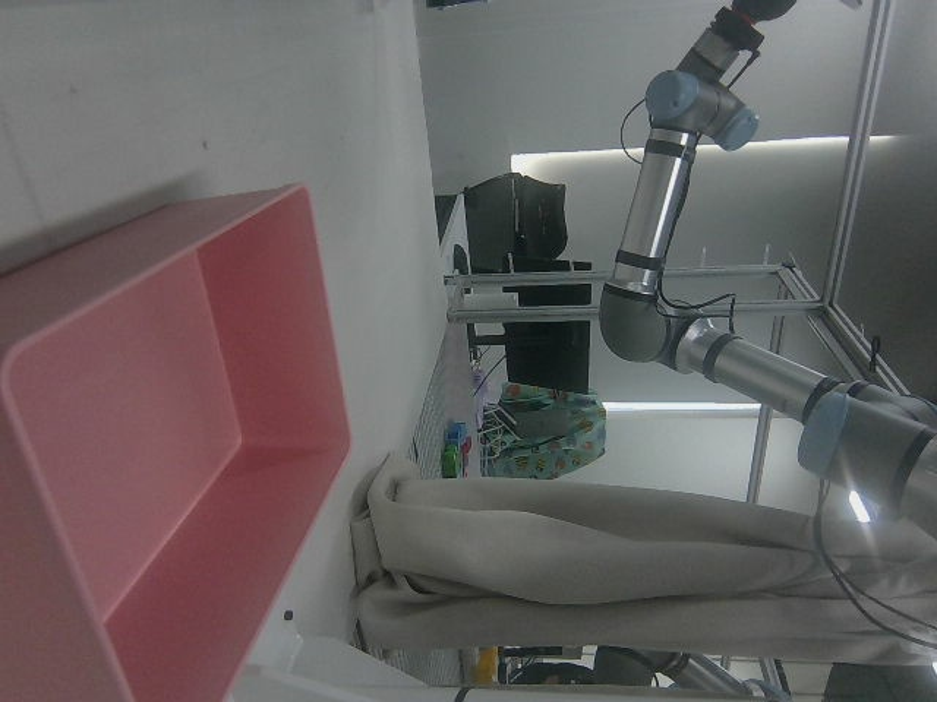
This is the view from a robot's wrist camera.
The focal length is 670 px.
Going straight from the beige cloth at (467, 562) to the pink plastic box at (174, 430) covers 47.8 centimetres.
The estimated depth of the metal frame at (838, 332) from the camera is 147.9 centimetres.
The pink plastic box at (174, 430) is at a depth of 50.9 centimetres.
